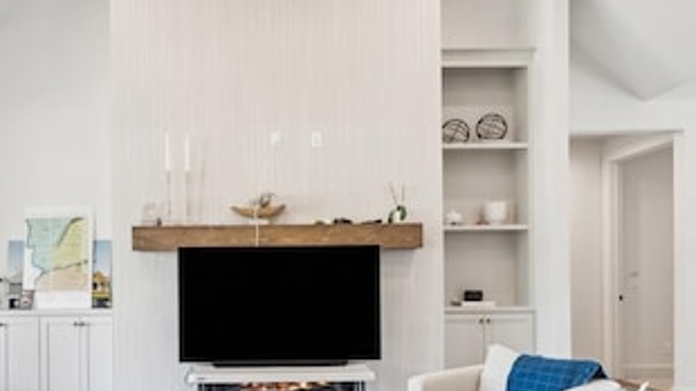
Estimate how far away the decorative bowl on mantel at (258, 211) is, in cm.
439.8
